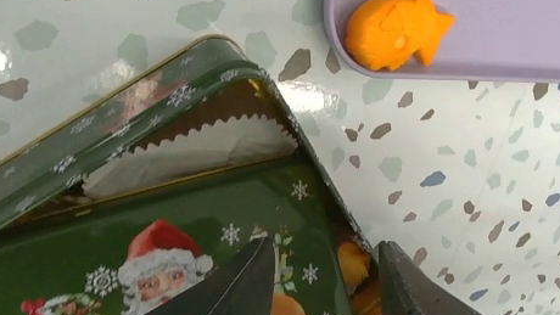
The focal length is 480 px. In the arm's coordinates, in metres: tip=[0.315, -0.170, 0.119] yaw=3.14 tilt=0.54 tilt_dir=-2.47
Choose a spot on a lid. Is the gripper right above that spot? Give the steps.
Lid: at (52, 163)
Spot straight below the gripper: (245, 132)
Gap right in the image ≈ -0.076 m
Gap up in the image ≈ 0.012 m (measured in the arm's xy plane; from this camera angle, the point appears below the landing spot)
Image right, in the arm's axes = (cos(yaw), sin(yaw)) = (cos(3.14), sin(3.14)) = (-1.000, 0.002)
Image up, in the arm's axes = (-sin(yaw), cos(yaw)) = (-0.002, -1.000)
Move = gap right × image right + gap up × image up = -0.076 × (-1.000, 0.002) + 0.012 × (-0.002, -1.000) = (0.076, -0.012) m
New position = tip + move = (0.315, -0.170) + (0.076, -0.012) = (0.391, -0.182) m
Length of the move = √(0.076² + (-0.012)²) = 0.077 m
Lined up (within 0.02 m)? 0.077 ≥ 0.02, so no
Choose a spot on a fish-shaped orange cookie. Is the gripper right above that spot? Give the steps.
Fish-shaped orange cookie: at (393, 27)
Spot straight below the gripper: (245, 132)
Gap right in the image ≈ 0.072 m
Gap up in the image ≈ 0.044 m
Image right, in the arm's axes = (cos(yaw), sin(yaw)) = (cos(3.14), sin(3.14)) = (-1.000, 0.002)
Image up, in the arm's axes = (-sin(yaw), cos(yaw)) = (-0.002, -1.000)
Move = gap right × image right + gap up × image up = 0.072 × (-1.000, 0.002) + 0.044 × (-0.002, -1.000) = (-0.072, -0.044) m
New position = tip + move = (0.315, -0.170) + (-0.072, -0.044) = (0.243, -0.214) m
Length of the move = √((-0.072)² + (-0.044)²) = 0.084 m
Lined up (within 0.02 m)? 0.084 ≥ 0.02, so no
